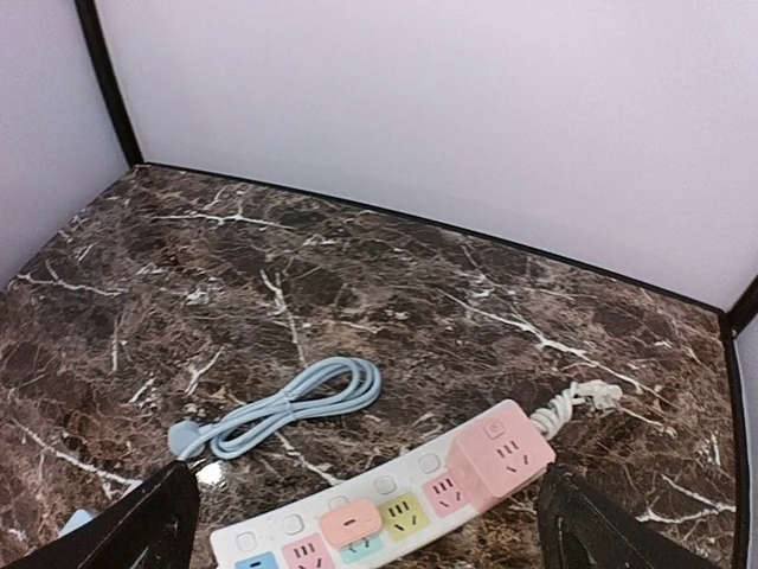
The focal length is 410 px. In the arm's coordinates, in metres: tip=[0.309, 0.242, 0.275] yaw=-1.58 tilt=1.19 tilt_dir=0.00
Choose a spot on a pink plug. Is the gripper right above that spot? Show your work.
Pink plug: at (499, 453)
Going straight down, the gripper lands at: (373, 559)
Offset right in the image: about 0.091 m
Offset up in the image: about 0.068 m
Image right, in the arm's axes = (cos(yaw), sin(yaw)) = (cos(-1.58), sin(-1.58)) = (-0.009, -1.000)
Image up, in the arm's axes = (-sin(yaw), cos(yaw)) = (1.000, -0.009)
Move = offset right * image right + offset up * image up = 0.091 * (-0.009, -1.000) + 0.068 * (1.000, -0.009) = (0.067, -0.092) m
Goal = tip + move = (0.309, 0.242) + (0.067, -0.092) = (0.376, 0.150) m
Distance to move = sqrt(0.067^2 + (-0.092)^2) = 0.114 m
Lined up (within 0.02 m)? 0.114 >= 0.02, so no
